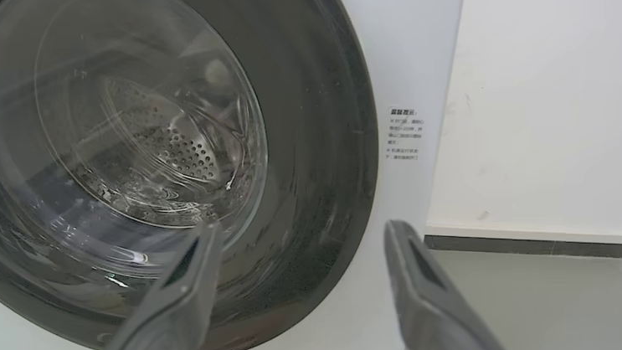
**Checking: how far is pixel (529, 180) from my camera right now? Give it in mm.**
984 millimetres

**How far into the scene is pixel (549, 272), counting from the camera? Give it in mm.**
980 millimetres

**Estimate the true distance between pixel (283, 200) and pixel (179, 87). Give it in mm.**
154 millimetres

**distance camera pixel (179, 87)
Give it in mm.**
412 millimetres

**Which one is closer up, pixel (316, 20) or pixel (311, 265)?**
Pixel (316, 20)

